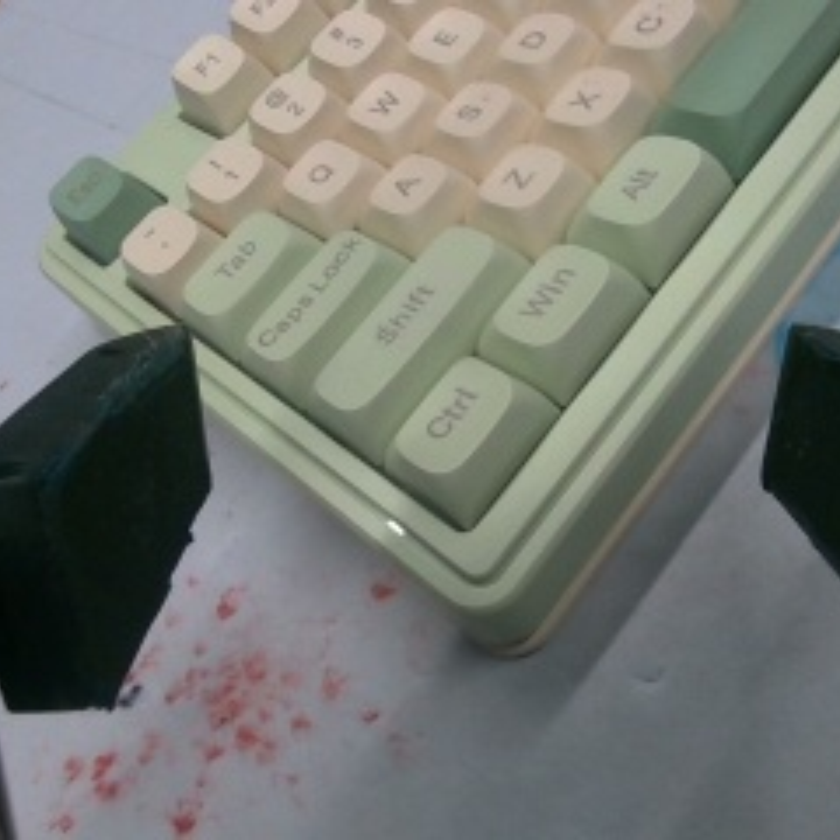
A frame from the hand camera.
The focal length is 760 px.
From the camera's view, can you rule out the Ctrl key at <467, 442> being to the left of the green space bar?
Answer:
No
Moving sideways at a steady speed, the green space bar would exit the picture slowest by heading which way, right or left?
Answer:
Left
